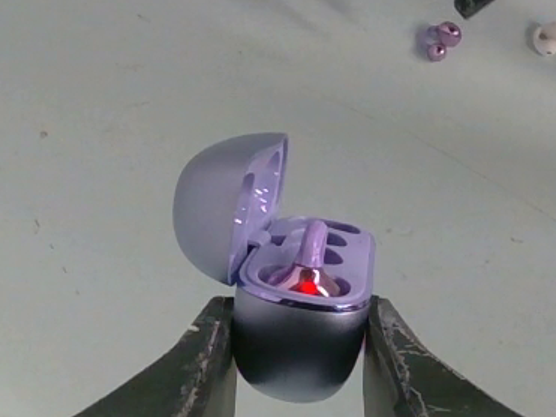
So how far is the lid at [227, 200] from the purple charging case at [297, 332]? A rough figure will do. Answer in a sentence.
Measured in 3D, the distance from the lid at [227, 200] to the purple charging case at [297, 332] is 28 millimetres.
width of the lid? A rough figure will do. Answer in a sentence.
The real-world width of the lid is close to 20 millimetres.
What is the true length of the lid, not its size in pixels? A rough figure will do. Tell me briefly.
The longest visible dimension of the lid is 30 millimetres.
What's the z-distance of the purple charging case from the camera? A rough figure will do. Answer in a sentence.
The purple charging case has a depth from the camera of 121 millimetres.
